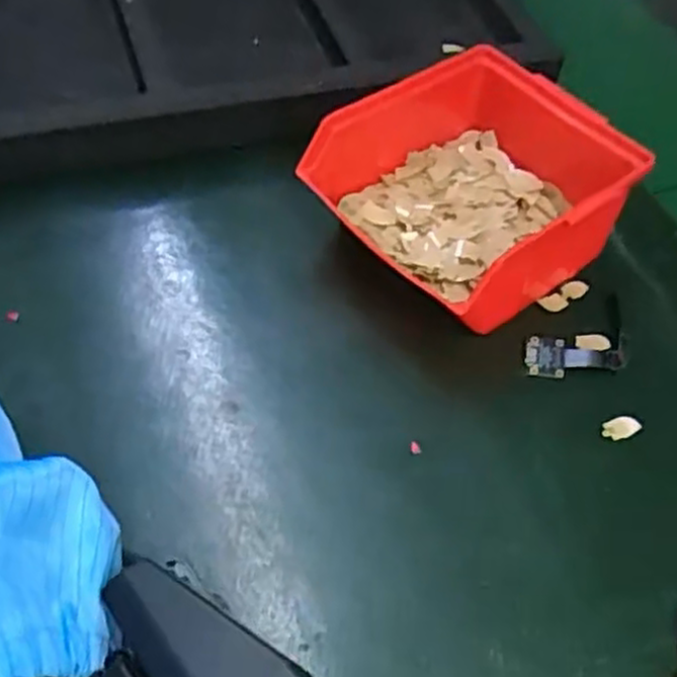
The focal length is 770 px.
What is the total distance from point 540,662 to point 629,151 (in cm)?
24.3

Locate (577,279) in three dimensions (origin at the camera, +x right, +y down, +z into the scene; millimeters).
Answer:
(126, -31, 404)

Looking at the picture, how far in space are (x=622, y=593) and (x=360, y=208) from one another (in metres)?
0.227

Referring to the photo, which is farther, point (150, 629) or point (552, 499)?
point (552, 499)

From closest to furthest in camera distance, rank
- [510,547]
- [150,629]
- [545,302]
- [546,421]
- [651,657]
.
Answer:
[150,629]
[651,657]
[510,547]
[546,421]
[545,302]

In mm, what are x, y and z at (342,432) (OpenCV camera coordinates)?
(2, 44, 358)

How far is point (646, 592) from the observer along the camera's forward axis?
30.3 centimetres

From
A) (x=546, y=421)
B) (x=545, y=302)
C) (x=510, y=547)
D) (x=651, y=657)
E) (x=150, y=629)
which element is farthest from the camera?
(x=545, y=302)

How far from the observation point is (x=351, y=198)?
413mm

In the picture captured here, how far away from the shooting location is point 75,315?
373 mm

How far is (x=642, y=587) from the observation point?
1.000 feet

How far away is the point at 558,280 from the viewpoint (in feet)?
1.318

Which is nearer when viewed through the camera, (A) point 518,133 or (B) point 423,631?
(B) point 423,631

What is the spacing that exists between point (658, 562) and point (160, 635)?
0.210m

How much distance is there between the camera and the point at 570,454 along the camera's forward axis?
34.2 centimetres

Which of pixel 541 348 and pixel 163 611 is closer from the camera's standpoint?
pixel 163 611

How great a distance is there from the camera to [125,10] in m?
0.502

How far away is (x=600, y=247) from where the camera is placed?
0.393m

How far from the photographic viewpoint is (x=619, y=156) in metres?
0.383

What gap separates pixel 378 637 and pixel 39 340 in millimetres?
210

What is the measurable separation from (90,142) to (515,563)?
11.81 inches

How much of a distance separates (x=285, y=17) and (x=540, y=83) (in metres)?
0.216

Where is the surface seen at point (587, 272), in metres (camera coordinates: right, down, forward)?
(0.131, -0.035, 0.403)
